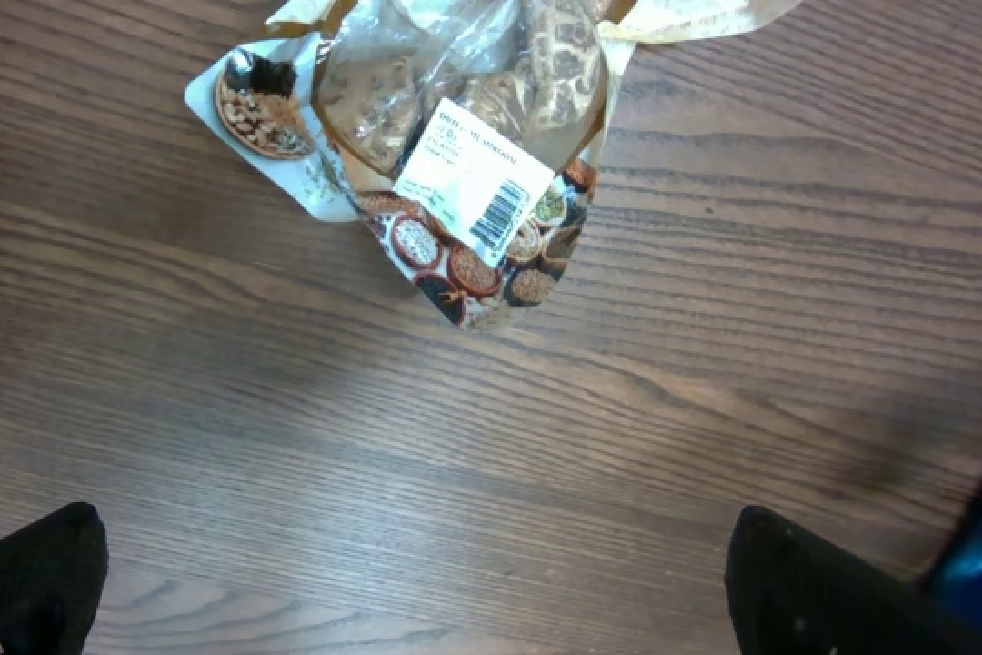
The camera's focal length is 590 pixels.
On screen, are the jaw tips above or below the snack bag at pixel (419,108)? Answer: The jaw tips appear below the snack bag at pixel (419,108) in the photo.
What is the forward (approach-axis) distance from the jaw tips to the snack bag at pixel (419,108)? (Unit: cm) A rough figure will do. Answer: For the fingertips to be even with the snack bag at pixel (419,108), the arm must advance 14 centimeters.
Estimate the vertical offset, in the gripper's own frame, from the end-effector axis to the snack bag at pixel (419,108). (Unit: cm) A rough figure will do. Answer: The TCP, moving up or down in gripper coordinates to center on the snack bag at pixel (419,108), needs to go 5 centimeters up.
